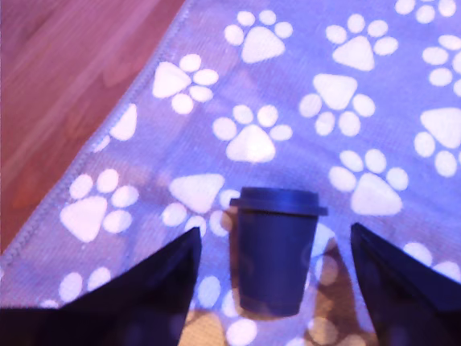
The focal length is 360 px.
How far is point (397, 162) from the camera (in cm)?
15.5
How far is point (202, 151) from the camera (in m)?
0.16
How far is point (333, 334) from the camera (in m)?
0.13
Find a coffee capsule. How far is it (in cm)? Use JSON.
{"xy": [273, 249], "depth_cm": 12.1}
